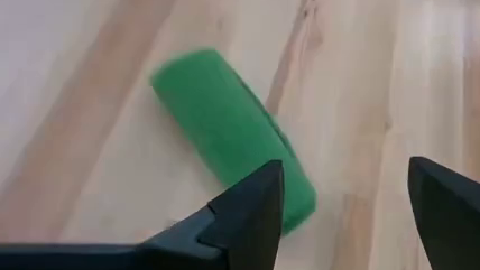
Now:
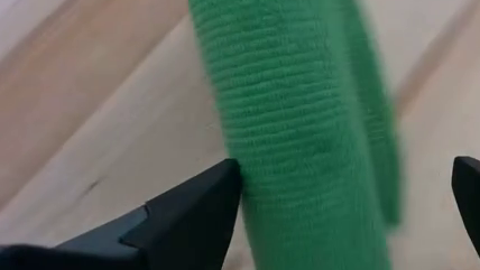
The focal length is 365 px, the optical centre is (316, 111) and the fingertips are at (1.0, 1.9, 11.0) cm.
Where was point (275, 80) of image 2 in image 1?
[212, 111]
